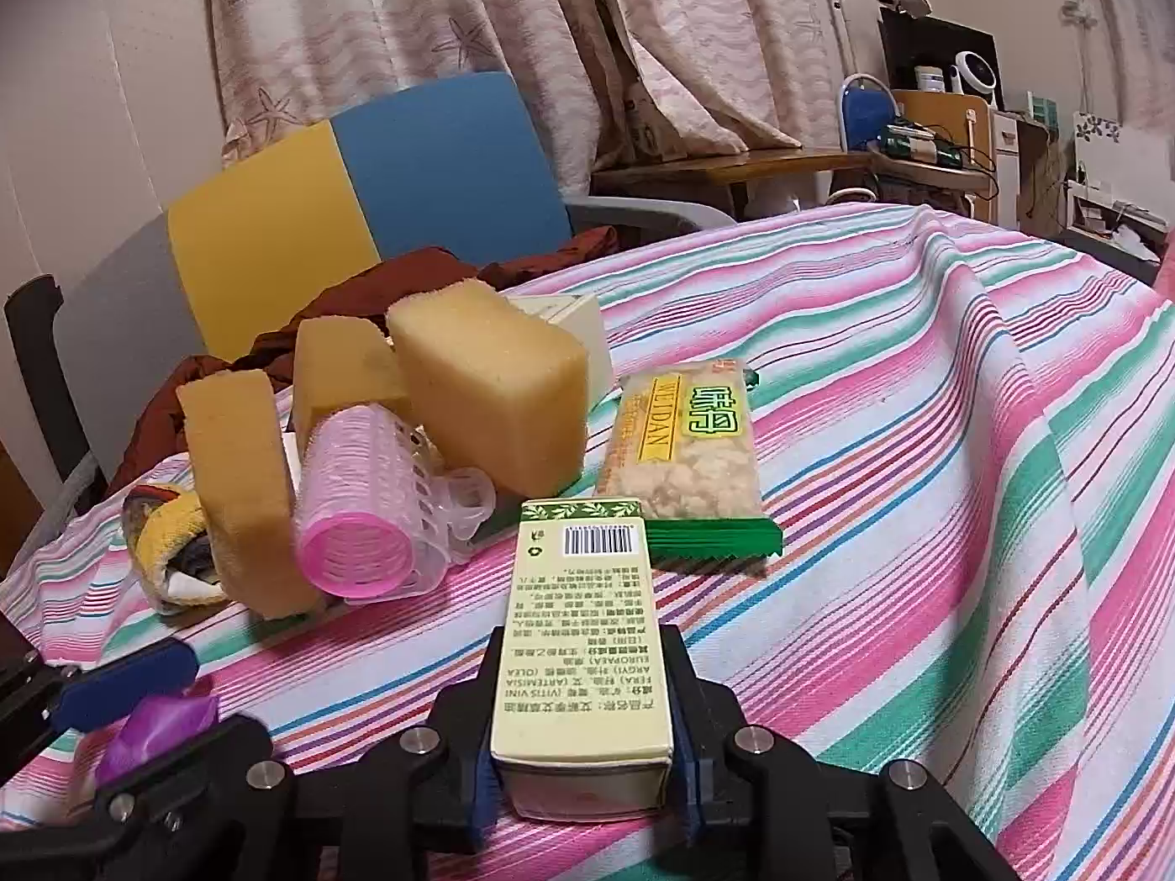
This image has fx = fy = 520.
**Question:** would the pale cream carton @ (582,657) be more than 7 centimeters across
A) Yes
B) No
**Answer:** B

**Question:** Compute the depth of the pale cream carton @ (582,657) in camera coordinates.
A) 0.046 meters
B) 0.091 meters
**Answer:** B

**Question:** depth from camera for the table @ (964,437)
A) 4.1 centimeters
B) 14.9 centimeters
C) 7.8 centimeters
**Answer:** B

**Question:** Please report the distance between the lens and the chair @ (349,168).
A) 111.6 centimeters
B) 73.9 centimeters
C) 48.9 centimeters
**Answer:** B

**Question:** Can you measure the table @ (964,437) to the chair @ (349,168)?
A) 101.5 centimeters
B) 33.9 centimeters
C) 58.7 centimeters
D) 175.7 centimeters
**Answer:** A

